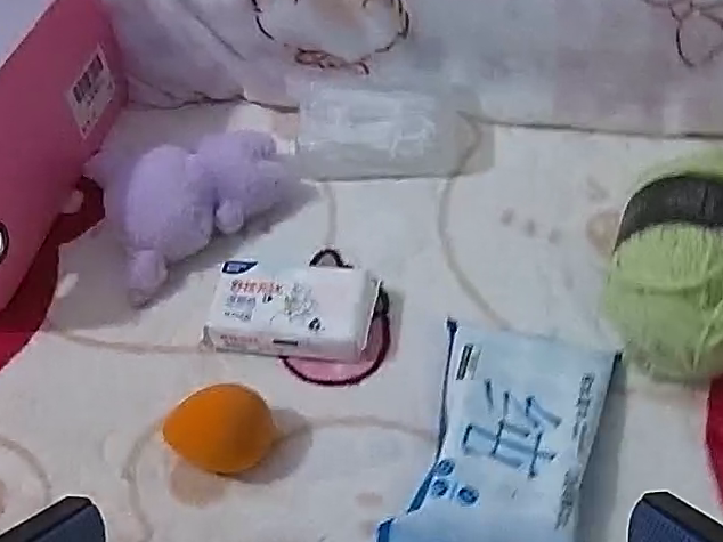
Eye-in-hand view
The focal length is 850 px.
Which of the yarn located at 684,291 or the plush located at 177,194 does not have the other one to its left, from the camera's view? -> The plush
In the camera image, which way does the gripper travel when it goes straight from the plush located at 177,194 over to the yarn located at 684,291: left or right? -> Right
